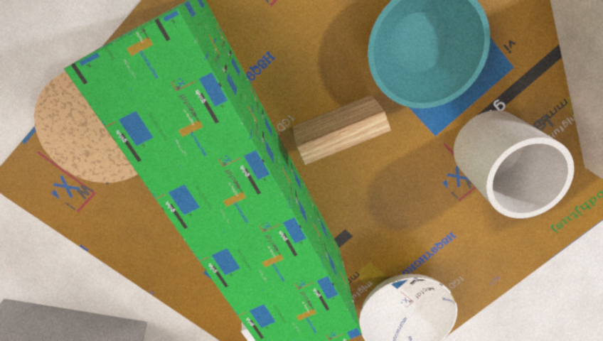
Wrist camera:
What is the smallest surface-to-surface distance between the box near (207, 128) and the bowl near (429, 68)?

8.6 cm.

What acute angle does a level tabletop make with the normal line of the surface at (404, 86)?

37 degrees.

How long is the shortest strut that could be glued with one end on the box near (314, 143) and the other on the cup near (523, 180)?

7.4 cm.

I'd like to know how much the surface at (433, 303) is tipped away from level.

43 degrees.

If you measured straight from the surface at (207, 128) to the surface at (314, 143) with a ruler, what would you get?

10.1 cm.

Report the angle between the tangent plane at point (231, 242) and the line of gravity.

90 degrees.

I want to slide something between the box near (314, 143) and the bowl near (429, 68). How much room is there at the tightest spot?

0.8 cm.

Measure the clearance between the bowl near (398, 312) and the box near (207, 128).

3.9 cm.

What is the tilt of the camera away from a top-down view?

24 degrees.

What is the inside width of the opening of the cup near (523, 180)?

5.7 cm.

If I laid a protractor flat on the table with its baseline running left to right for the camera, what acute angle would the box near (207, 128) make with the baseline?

64 degrees.

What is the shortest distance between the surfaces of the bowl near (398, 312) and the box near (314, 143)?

14.3 cm.

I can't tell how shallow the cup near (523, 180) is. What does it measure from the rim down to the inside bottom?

6.4 cm.

